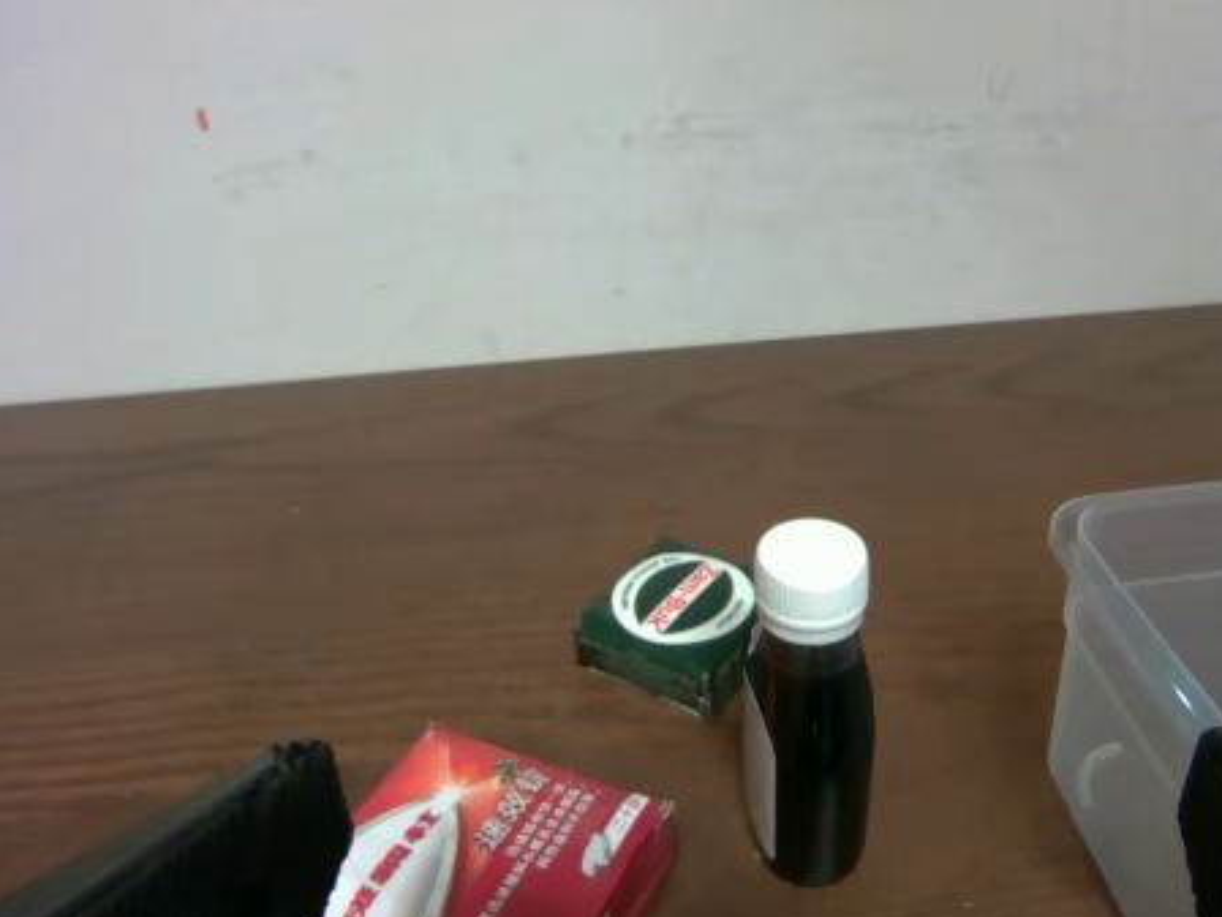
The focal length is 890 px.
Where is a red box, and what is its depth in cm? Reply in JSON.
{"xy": [507, 861], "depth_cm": 24.0}
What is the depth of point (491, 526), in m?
0.44
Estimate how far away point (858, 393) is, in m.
0.56
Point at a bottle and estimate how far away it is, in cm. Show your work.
Location: (809, 692)
Opposite edges: (747, 703), (872, 703)
Size in the image = 872 − 747 = 125 px
Actual size ≈ 3.5 cm
Depth = focal length × actual size ÷ size in the image = 890 × 3.5 ÷ 125 = 24.9 cm
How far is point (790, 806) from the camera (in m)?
0.25
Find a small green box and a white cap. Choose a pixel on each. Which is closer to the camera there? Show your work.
Small green box: pixel (665, 629), depth ≈ 33.5 cm
White cap: pixel (809, 564), depth ≈ 22.5 cm
Depths: 22.5 < 33.5
Closer to the camera: white cap
